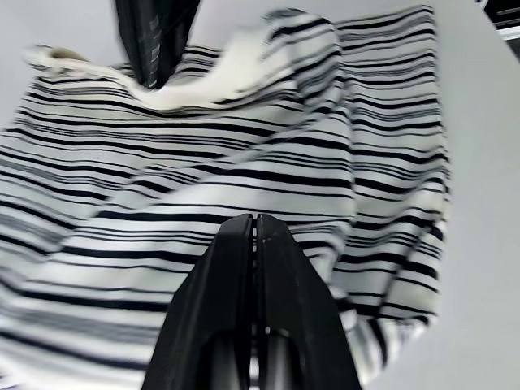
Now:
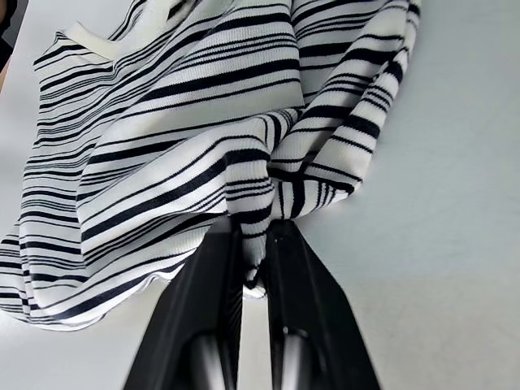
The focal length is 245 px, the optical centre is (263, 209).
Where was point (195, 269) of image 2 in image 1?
on the gripper
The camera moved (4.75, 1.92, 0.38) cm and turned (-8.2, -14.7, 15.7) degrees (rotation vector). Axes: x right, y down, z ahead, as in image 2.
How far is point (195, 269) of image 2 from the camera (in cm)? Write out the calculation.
Match in image 1: it moves with the camera, so can't triangulate
Depth by eye ≈ 6.5 cm
